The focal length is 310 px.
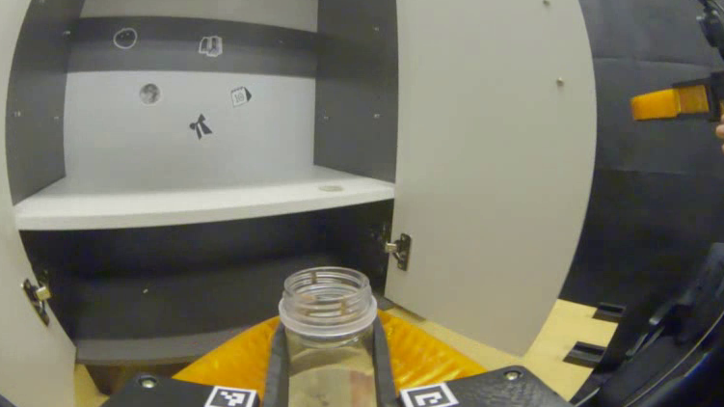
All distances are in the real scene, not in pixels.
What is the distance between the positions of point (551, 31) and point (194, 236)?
631mm

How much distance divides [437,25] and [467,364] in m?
0.39

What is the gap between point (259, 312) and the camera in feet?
1.34

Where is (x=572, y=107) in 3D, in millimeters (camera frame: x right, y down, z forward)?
(200, -90, 226)

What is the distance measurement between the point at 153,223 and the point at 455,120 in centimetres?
34.2

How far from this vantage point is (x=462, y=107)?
0.32 meters

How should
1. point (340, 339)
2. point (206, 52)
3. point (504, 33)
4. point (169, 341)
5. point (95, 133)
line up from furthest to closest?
1. point (206, 52)
2. point (95, 133)
3. point (169, 341)
4. point (504, 33)
5. point (340, 339)

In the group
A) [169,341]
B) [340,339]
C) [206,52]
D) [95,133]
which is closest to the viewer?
[340,339]

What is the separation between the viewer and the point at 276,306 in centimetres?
42.7

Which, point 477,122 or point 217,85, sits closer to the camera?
point 477,122

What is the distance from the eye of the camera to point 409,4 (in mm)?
340

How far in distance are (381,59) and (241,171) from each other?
343mm

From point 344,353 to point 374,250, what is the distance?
37.7 cm

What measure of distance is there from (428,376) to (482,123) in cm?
29.2

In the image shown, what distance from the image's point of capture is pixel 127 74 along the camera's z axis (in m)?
0.36

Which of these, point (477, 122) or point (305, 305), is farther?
point (477, 122)

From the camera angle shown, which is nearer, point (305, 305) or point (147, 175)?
point (305, 305)

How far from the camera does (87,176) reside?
0.36m

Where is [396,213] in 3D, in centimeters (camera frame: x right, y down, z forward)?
(4.9, 1.7, 43.4)

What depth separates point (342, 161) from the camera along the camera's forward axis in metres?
0.55

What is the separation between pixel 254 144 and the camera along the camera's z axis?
549 millimetres

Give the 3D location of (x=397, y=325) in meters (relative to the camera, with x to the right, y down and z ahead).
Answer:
(0.017, 0.064, 0.131)

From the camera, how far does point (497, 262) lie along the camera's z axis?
32.2 centimetres
